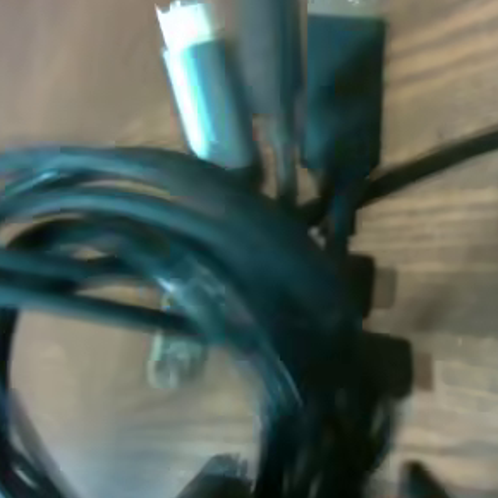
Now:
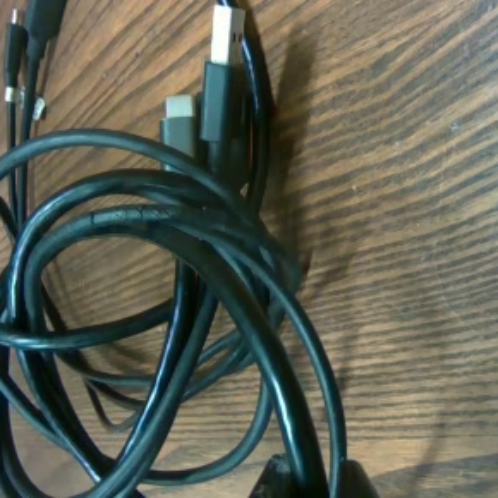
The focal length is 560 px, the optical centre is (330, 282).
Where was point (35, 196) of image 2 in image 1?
hidden
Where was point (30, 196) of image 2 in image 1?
hidden
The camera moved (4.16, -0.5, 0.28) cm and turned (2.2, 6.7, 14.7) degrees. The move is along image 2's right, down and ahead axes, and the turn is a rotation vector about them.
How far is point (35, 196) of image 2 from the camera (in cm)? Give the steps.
Same point in image 1: hidden, so can't triangulate
Depth: about 27.2 cm
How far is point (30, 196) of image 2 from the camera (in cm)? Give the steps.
Same point in image 1: hidden, so can't triangulate
Depth: about 27.4 cm
